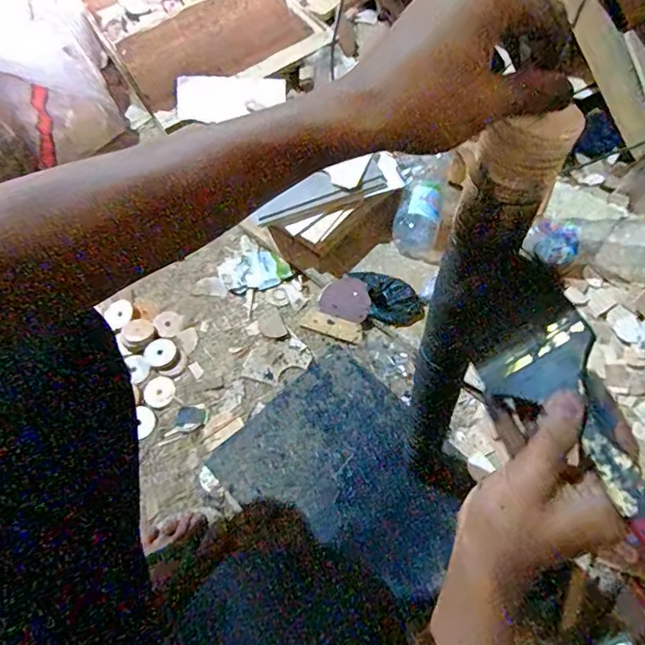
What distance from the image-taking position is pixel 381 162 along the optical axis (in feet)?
3.077

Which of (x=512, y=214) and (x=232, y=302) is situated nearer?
(x=512, y=214)

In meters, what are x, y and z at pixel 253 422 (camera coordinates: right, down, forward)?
(-0.110, 0.160, 0.806)

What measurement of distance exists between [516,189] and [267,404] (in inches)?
24.09

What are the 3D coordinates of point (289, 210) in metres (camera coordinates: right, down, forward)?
(-0.057, -0.195, 0.853)

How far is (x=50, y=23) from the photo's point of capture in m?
1.136

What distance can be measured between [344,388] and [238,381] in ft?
0.591

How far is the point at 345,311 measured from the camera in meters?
0.887

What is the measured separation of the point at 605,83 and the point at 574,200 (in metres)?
0.228

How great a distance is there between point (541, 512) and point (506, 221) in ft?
0.570

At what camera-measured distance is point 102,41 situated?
117.6cm

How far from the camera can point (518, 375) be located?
0.306m

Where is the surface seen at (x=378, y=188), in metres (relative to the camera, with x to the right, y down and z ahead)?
(0.105, -0.251, 0.906)

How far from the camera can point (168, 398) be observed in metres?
0.830

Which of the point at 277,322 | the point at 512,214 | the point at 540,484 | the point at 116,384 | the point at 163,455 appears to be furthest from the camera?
the point at 277,322

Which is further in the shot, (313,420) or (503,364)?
(313,420)

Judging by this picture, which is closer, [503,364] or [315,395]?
[503,364]

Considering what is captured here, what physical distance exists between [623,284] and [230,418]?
76.3 cm

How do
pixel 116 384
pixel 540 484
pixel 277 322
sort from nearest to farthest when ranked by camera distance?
1. pixel 540 484
2. pixel 116 384
3. pixel 277 322

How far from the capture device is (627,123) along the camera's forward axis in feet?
3.032

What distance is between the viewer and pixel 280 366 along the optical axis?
0.853 metres

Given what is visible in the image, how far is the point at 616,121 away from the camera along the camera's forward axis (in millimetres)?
933

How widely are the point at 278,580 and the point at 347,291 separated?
0.531 meters
